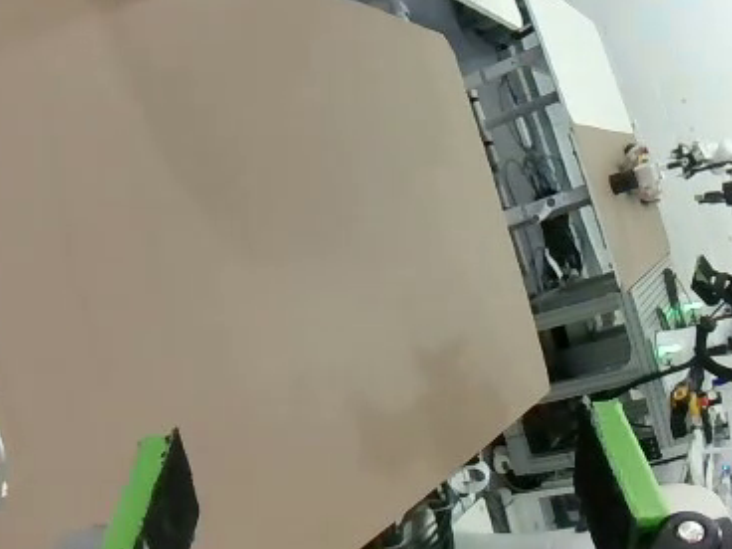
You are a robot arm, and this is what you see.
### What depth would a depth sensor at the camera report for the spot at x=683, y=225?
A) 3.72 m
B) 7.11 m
A) 3.72 m

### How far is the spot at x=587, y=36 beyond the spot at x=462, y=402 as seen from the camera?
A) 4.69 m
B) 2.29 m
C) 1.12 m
B) 2.29 m

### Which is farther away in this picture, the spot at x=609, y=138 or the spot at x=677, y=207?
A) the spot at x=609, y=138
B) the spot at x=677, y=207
B) the spot at x=677, y=207

